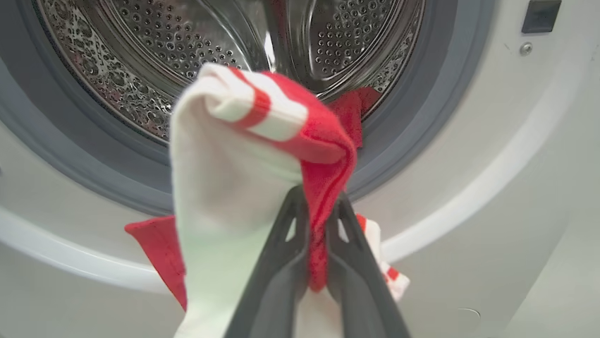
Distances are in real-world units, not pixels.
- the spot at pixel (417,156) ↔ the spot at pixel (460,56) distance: 0.086 m
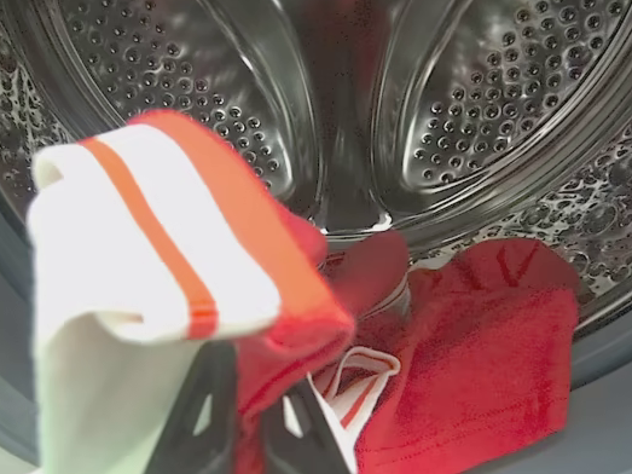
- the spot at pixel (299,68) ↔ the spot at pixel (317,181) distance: 0.102 m
